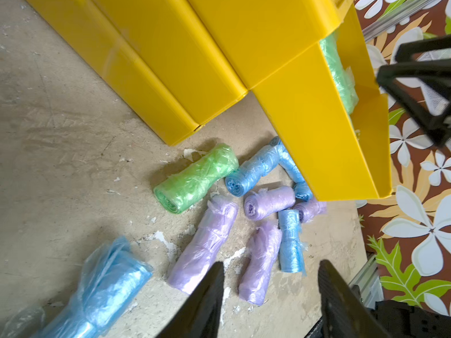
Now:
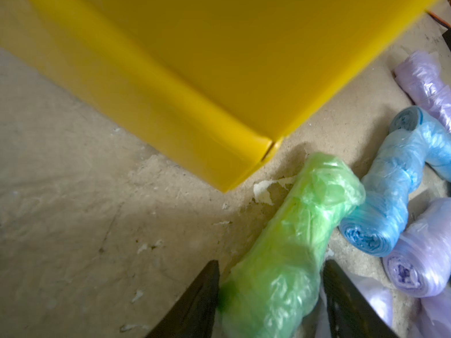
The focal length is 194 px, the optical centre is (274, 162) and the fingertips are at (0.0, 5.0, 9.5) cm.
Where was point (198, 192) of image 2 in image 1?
[154, 143]
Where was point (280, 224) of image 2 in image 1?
[195, 165]
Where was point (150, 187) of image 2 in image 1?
[130, 133]
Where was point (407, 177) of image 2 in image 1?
[263, 166]
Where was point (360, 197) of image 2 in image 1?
[235, 166]
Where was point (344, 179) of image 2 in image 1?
[228, 155]
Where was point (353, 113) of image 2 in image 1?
[249, 130]
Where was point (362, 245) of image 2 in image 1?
[233, 191]
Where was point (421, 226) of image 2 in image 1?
[264, 189]
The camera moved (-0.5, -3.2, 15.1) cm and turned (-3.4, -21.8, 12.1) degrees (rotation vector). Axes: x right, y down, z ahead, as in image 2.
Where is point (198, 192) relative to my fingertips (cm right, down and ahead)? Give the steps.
Match in image 1: (154, 143)
Lens distortion: small, but non-square pixels can throw off triangulation
Depth ≈ 11.8 cm
Right of the camera = (x − centre x) × depth ÷ focal length = (198 − 274) × 11.8 ÷ 194 = -4.6 cm
Down from the camera = (y − centre y) × depth ÷ focal length = (192 − 162) × 11.8 ÷ 194 = 1.8 cm
Offset = (right, down, depth) − fingertips = (-4.6, 1.8, 11.8) − (0.0, 5.0, 9.5) = (-4.6, -3.2, 2.3) cm
Between the fingers? no
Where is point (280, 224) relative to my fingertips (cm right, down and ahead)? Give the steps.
Match in image 1: (195, 165)
Lens distortion: small, but non-square pixels can throw off triangulation
Depth ≈ 10.6 cm
Right of the camera ≈ 0.3 cm
Down from the camera ≈ 3.2 cm
Offset = (right, down, depth) − fingertips = (0.3, 3.2, 10.6) − (0.0, 5.0, 9.5) = (0.3, -1.8, 1.1) cm
Between the fingers? no
